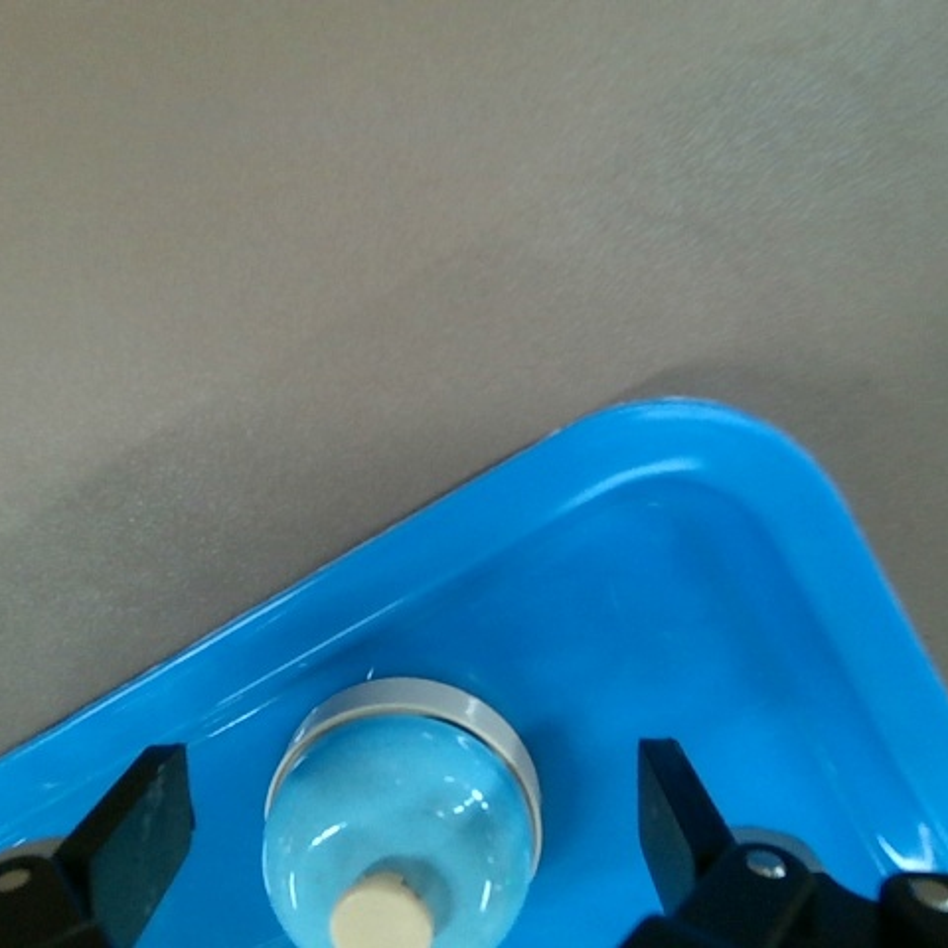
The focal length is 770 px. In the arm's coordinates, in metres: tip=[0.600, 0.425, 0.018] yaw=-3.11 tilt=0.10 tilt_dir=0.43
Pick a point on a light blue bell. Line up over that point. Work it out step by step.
Light blue bell: at (399, 818)
Where the gripper would land: (412, 755)
Gap right in the picture ≈ 0.000 m
Gap up in the picture ≈ -0.005 m
Picture right, in the arm's axes = (cos(yaw), sin(yaw)) = (cos(-3.11), sin(-3.11)) = (-1.000, -0.032)
Picture up, in the arm's axes = (-sin(yaw), cos(yaw)) = (0.032, -1.000)
Move = gap right * picture right + gap up * picture up = 0.000 * (-1.000, -0.032) + (-0.005) * (0.032, -1.000) = (0.000, 0.005) m
Goal = tip + move = (0.600, 0.425) + (0.000, 0.005) = (0.600, 0.430) m
Distance to move = sqrt(0.000^2 + 0.005^2) = 0.005 m
Lined up already (within 0.02 m)? 0.005 < 0.02, so yes
